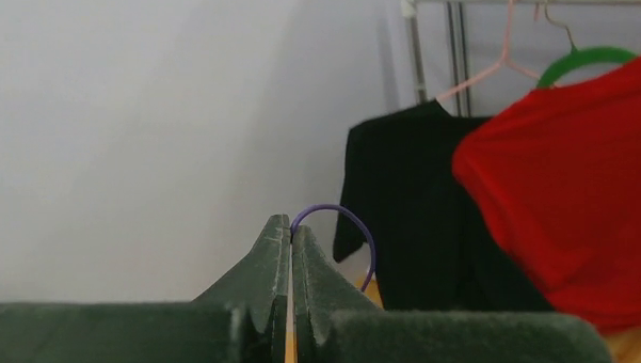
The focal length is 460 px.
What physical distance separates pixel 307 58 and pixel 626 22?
475 mm

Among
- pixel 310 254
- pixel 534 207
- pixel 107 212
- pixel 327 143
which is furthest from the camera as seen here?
pixel 327 143

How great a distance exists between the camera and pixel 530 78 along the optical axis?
878 mm

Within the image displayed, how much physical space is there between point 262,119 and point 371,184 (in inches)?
7.87

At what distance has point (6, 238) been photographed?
55.2 centimetres

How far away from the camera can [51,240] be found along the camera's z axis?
58.7cm

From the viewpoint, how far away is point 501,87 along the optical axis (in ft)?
3.083

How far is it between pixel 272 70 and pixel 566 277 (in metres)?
0.610

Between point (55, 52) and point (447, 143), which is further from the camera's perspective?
point (447, 143)

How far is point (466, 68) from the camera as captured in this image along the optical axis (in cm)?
97.2

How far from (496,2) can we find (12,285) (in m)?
0.746

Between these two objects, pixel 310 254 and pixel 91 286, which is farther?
pixel 91 286

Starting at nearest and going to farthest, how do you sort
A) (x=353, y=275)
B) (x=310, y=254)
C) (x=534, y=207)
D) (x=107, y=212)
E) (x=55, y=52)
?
(x=310, y=254) → (x=55, y=52) → (x=107, y=212) → (x=534, y=207) → (x=353, y=275)

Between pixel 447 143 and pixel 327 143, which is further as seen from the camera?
pixel 327 143

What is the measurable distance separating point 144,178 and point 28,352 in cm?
64.9

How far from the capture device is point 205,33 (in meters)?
0.628

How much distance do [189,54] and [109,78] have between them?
112mm

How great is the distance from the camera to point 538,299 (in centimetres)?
75.5

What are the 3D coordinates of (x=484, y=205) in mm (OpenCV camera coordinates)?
(260, 38, 750)

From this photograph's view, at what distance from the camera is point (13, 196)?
0.541m

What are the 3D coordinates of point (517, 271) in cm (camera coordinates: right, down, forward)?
(31.8, 14.6, 76.5)

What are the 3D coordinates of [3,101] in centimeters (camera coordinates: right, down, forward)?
(-36.5, -9.1, 50.3)

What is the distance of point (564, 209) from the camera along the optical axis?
0.731 metres
